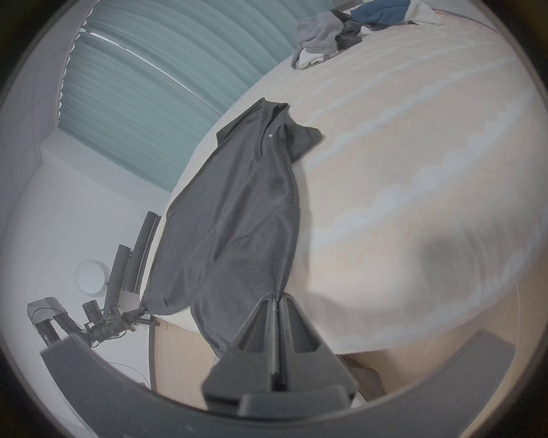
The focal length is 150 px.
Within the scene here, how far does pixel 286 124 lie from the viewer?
0.521 ft

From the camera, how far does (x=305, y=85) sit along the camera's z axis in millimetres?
234

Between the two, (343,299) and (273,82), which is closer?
(343,299)

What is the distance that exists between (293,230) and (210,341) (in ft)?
0.49

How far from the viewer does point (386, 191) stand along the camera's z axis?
0.08 metres

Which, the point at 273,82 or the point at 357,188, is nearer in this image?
the point at 357,188

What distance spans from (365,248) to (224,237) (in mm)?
146

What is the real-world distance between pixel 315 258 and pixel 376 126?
12.6 cm

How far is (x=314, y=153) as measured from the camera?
13.9 centimetres

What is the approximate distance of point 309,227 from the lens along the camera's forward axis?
11.0cm

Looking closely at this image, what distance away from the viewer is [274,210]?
0.12 meters

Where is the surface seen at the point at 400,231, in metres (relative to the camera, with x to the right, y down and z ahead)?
(0.071, 0.007, 0.067)

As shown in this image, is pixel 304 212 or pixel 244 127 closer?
pixel 304 212

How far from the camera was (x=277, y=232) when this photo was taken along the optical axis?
0.12 metres

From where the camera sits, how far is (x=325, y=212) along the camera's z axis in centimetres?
10.6

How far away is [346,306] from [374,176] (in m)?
0.09

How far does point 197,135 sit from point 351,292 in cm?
202.5

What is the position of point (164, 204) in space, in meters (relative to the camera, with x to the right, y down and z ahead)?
(-1.865, -0.252, 2.160)

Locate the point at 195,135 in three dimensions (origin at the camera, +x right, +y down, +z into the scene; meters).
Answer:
(-0.951, -1.005, 1.515)

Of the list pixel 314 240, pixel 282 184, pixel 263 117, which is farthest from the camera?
pixel 263 117

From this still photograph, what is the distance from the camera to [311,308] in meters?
0.09

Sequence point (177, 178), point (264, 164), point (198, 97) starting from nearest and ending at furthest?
point (264, 164) < point (198, 97) < point (177, 178)

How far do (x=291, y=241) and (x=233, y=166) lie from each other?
7.63 inches
